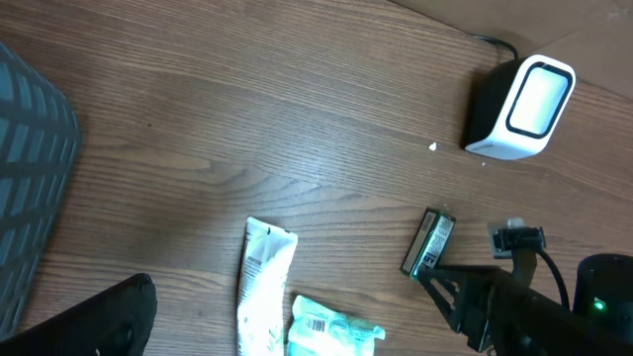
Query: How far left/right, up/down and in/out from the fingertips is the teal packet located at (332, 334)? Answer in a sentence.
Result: The move is 18 mm right, 241 mm down and 174 mm forward.
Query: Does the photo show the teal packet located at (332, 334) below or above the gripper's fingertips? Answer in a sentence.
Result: In the photo, the teal packet located at (332, 334) is below the gripper's fingertips.
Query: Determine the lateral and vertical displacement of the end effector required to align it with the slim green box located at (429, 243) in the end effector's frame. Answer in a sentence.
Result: To line the gripper up with the slim green box located at (429, 243) in its own frame, it should move 144 mm right and 184 mm down.
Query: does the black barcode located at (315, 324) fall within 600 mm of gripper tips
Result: yes
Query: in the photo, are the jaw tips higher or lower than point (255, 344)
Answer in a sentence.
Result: The jaw tips are higher in the photo.
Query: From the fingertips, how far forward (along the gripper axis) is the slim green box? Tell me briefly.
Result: About 263 mm along the axis.
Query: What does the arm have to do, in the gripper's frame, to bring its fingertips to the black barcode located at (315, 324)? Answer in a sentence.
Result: The fingertips will meet the black barcode located at (315, 324) after a gripper-frame move of 2 mm left, 232 mm down and 179 mm forward.
